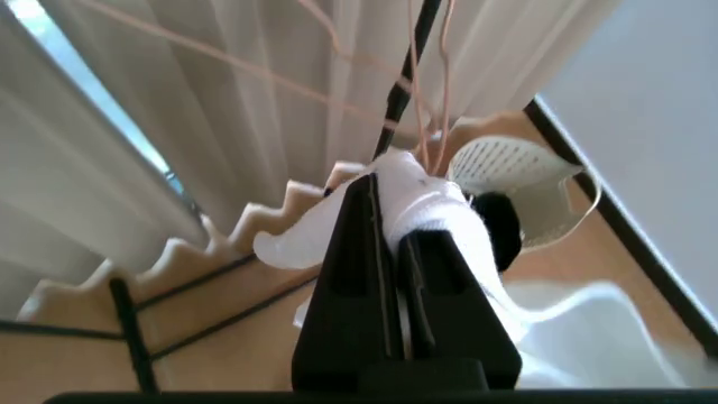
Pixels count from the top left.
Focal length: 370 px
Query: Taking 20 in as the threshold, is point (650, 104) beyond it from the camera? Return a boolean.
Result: True
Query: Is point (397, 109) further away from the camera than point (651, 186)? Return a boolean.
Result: False
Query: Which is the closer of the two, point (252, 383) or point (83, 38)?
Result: Point (83, 38)
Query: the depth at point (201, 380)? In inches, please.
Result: Approx. 43.3 in
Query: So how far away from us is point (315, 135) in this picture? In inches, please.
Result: Approx. 40.6 in
